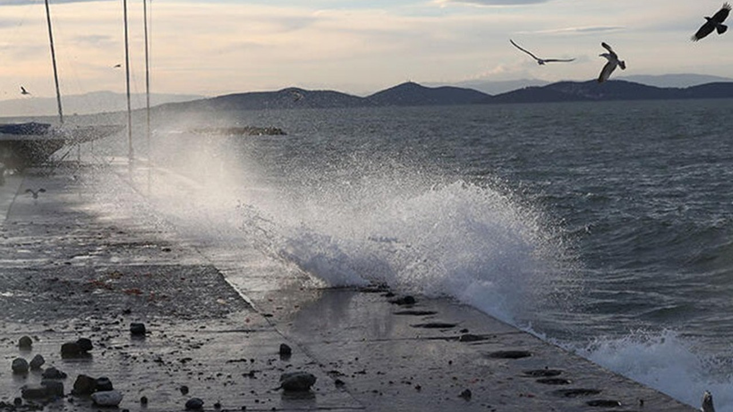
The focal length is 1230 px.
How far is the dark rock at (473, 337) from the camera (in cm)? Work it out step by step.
Edges: (458, 338), (488, 338)
Physical size ≈ 28.5 cm
Size in the image = 488 - 458 = 30 px
Distance from the camera = focal length * physical size / size in the image = 1230 * 28.5 / 30 = 1168.5 cm
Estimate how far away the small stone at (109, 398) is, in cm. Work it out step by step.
Edges: (91, 399), (123, 398)
Physical size ≈ 23.3 cm
Size in the image = sqrt((123 - 91)^2 + (399 - 398)^2) = 32 px
Distance from the camera = focal length * physical size / size in the image = 1230 * 23.3 / 32 = 895.6 cm
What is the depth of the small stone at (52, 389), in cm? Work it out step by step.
Edges: (41, 385), (64, 385)
Physical size ≈ 17.0 cm
Size in the image = 64 - 41 = 23 px
Distance from the camera = focal length * physical size / size in the image = 1230 * 17.0 / 23 = 909.1 cm
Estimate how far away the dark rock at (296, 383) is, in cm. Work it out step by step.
Edges: (279, 380), (316, 380)
Physical size ≈ 29.1 cm
Size in the image = 316 - 279 = 37 px
Distance from the camera = focal length * physical size / size in the image = 1230 * 29.1 / 37 = 967.4 cm
